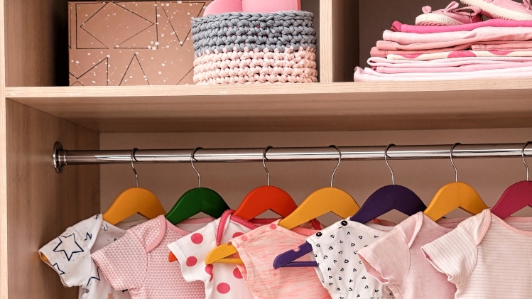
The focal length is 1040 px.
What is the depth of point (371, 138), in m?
1.850
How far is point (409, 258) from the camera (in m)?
1.523
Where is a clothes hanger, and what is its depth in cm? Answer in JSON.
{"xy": [363, 216], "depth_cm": 156.4}
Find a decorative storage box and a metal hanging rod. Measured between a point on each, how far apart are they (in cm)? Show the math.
Decorative storage box: at (132, 42), depth ≈ 157.3 cm
Metal hanging rod: at (309, 153), depth ≈ 161.8 cm
Offset in the image plane ≈ 31.4 cm
Depth offset = 161.8 − 157.3 = 4.5 cm
Total distance = √(offset in the image plane² + depth offset²) = √(31.4² + 4.5²) = 31.7 cm
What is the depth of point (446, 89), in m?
1.423
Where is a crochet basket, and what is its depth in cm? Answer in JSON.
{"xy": [254, 47], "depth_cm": 145.0}
